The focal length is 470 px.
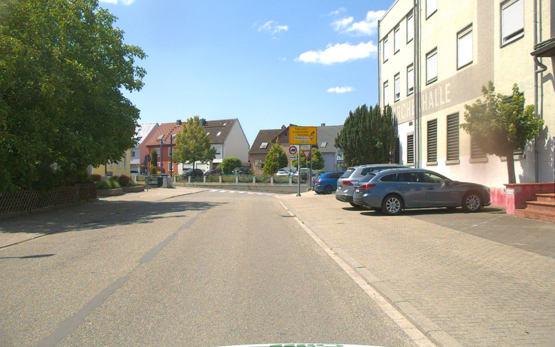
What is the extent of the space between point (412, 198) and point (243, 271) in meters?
9.65

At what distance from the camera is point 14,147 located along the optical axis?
15699 millimetres

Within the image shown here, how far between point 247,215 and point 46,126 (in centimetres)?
770

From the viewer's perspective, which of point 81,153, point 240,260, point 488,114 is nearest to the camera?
point 240,260

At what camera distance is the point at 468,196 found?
616 inches

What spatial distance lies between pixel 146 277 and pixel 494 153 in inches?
482

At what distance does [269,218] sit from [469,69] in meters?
10.9

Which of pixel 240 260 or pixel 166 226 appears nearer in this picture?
pixel 240 260

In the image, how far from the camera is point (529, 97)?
613 inches

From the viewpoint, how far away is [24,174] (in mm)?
17855

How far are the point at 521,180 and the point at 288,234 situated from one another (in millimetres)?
9300

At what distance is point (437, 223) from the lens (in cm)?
1290

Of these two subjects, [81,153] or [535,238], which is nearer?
[535,238]

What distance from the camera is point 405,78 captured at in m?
27.6

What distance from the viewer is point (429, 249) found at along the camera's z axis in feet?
28.9

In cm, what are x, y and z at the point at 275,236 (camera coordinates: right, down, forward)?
(-16, 150, 1115)

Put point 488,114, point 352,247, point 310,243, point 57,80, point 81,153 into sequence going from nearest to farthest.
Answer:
1. point 352,247
2. point 310,243
3. point 488,114
4. point 57,80
5. point 81,153

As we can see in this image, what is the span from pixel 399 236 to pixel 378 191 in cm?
484

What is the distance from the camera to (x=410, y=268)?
726 centimetres

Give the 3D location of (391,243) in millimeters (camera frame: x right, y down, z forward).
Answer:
(2275, 1435, 9679)

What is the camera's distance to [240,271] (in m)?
7.29

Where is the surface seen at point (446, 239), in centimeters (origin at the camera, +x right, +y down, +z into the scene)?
(353, 142, 1003)

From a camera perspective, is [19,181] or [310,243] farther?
[19,181]
